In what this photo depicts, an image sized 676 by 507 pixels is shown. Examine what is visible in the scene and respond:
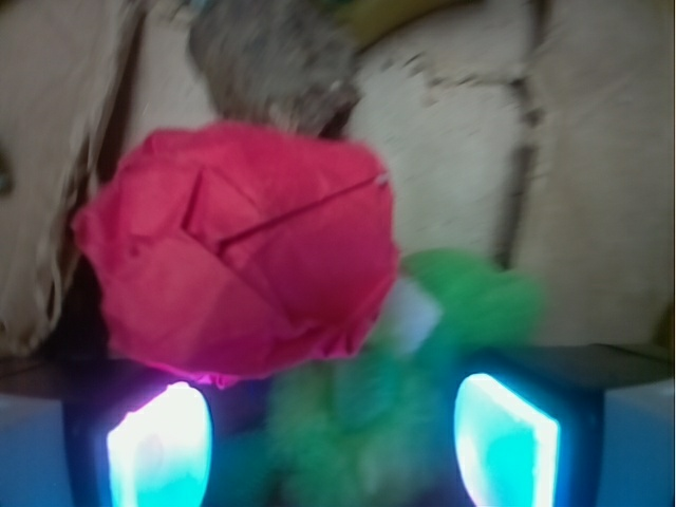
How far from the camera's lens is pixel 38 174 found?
87 mm

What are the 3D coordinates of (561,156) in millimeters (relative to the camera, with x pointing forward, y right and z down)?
(89, 64, -27)

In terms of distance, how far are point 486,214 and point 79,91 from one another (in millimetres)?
116

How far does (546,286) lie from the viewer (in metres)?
0.087

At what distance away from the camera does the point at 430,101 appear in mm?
94

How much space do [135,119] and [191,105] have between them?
16mm

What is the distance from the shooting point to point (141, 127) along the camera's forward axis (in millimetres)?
91

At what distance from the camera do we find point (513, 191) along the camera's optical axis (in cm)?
9.5

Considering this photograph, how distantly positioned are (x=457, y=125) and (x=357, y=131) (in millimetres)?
28

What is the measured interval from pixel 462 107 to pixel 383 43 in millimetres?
28

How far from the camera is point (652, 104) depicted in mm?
91

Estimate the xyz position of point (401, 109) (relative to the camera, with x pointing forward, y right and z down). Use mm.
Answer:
(94, 22, -41)

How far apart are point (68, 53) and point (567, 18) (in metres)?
0.138

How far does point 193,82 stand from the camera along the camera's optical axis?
9.2 centimetres

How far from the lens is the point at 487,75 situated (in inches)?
3.68

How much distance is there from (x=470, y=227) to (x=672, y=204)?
0.208ft

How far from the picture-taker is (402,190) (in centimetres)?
9.5

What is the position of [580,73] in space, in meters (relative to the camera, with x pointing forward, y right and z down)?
(0.089, 0.072, -0.051)
